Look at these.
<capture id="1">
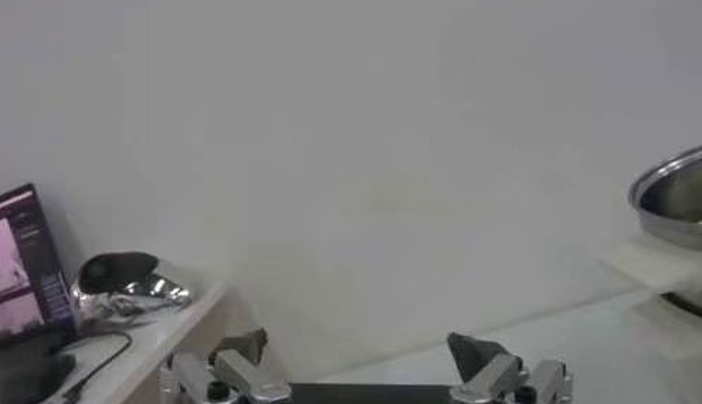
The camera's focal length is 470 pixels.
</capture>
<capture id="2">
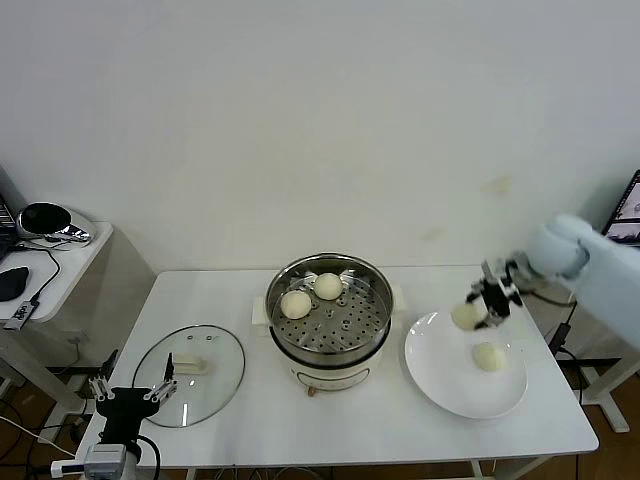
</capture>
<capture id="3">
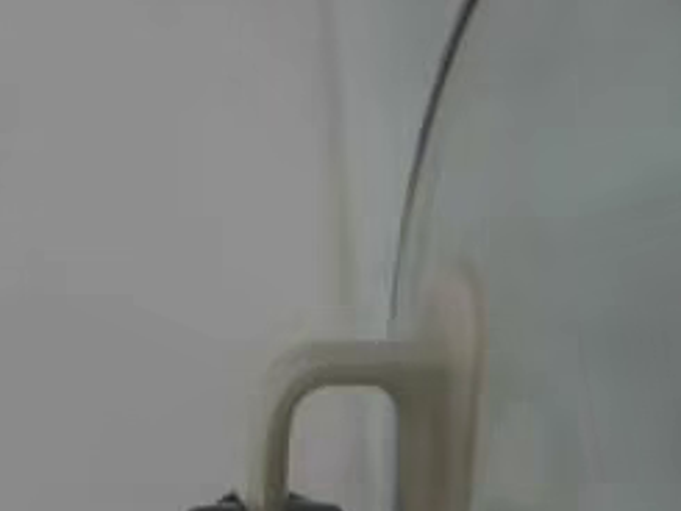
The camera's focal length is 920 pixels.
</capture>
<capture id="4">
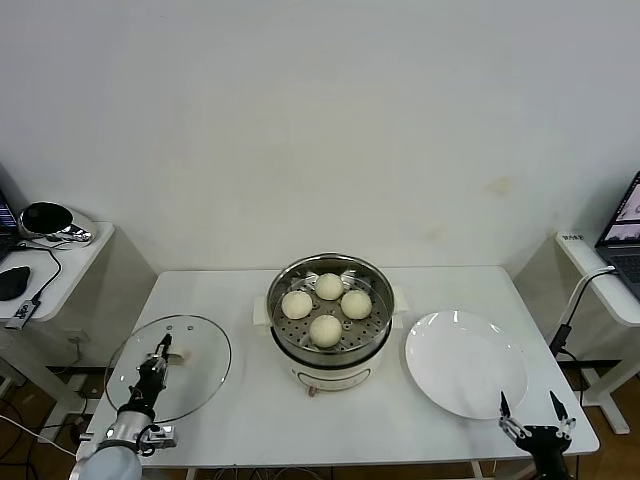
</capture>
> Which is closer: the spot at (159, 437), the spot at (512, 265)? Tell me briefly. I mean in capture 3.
Going with the spot at (512, 265).
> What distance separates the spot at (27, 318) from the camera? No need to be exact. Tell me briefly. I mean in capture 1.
That's 764 mm.
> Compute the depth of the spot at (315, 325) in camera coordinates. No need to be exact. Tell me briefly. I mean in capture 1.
748 mm or so.
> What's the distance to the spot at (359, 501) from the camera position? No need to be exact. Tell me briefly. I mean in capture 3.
Roughly 595 mm.
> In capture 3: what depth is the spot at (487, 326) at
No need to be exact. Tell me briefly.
Depth: 388 mm.
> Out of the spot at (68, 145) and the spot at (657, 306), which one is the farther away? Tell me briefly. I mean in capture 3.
The spot at (68, 145) is deeper.
